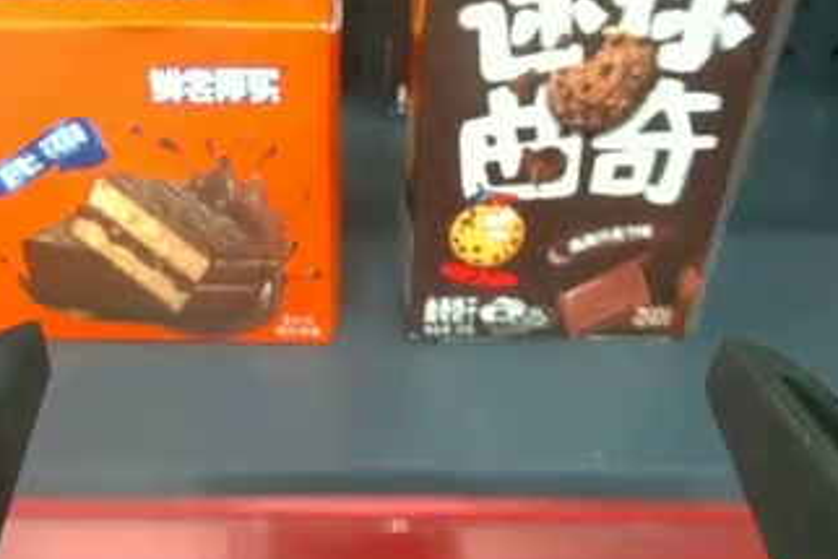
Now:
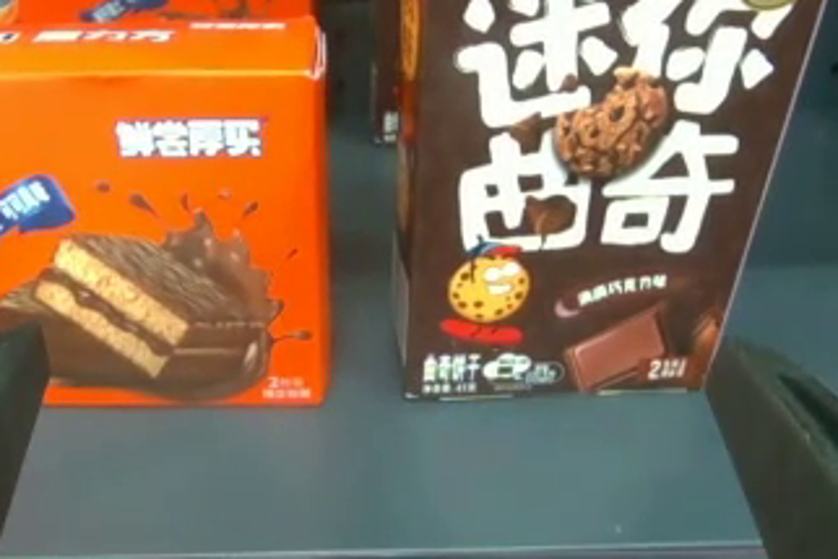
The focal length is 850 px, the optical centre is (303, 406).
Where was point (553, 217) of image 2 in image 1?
[546, 167]
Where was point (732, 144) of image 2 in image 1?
[714, 102]
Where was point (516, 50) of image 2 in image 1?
[514, 9]
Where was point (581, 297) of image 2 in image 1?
[572, 245]
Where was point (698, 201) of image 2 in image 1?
[681, 155]
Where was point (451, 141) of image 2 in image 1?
[454, 94]
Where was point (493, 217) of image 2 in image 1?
[491, 166]
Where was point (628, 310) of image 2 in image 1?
[616, 259]
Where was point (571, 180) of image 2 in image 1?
[563, 133]
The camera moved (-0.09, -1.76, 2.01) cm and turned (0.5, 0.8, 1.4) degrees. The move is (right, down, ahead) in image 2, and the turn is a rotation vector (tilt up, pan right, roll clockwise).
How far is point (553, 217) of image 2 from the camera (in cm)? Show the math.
Match in image 1: (546, 167)
Lens distortion: small
Corrected for the turn = (546, 167) rotated by (-0.5, -0.8, -1.4) degrees = (527, 170)
Parallax in y = 170 − 217 = -47 px
Pixels from centre = 170 − 406 = -236 px
Depth = (focal length × move down − pixels from centre × move ahead) ÷ parallax = (850 × (-1.76) − (-236) × 2.01) ÷ (-47) = (-1496 − (-474.36)) ÷ (-47) = -1021.64 ÷ (-47) = 21.7 cm
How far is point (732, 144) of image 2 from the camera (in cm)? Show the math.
Match in image 1: (714, 102)
Lens distortion: small
Corrected for the turn = (714, 102) rotated by (-0.5, -0.8, -1.4) degrees = (691, 103)
Parallax in x = 691 − 732 = -41 px
Pixels from centre = 691 − 303 = 388 px
Depth = (focal length × move right − pixels from centre × move ahead) ÷ parallax = (850 × (-0.09) − 388 × 2.01) ÷ (-41) = (-76.5 − 779.88) ÷ (-41) = -856.38 ÷ (-41) = 20.9 cm
